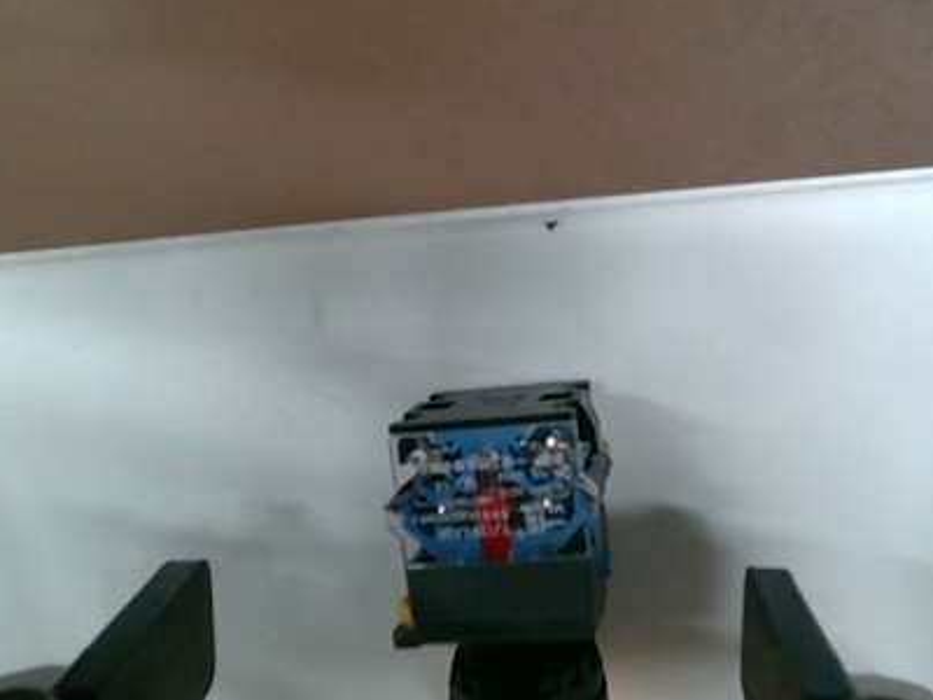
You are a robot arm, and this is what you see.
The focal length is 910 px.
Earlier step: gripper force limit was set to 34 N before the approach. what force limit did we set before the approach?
The gripper force limit was set to 34 N.

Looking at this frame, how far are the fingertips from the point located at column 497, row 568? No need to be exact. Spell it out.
Sixteen millimetres

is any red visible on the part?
Yes, there's a red strip in the middle of its front.

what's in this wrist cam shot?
A black electrical-looking part with a clear front showing blue and red inside sits on a white surface between two dark gripper fingers, with a brown area behind.

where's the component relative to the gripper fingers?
between the two fingers

